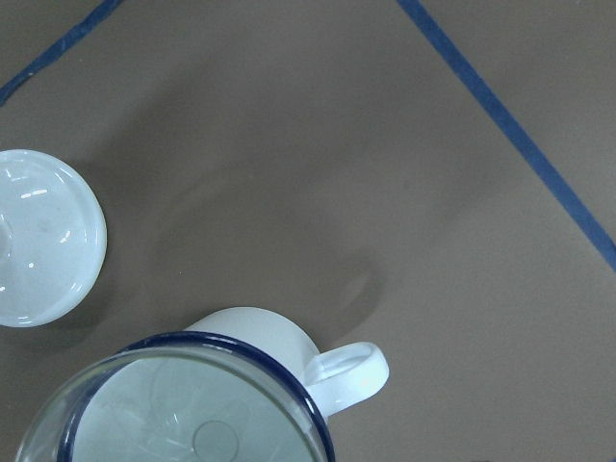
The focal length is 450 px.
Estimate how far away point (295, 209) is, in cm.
26.4
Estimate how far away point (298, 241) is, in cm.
26.4
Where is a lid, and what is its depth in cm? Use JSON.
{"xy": [52, 221], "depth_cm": 26.1}
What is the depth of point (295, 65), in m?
0.265
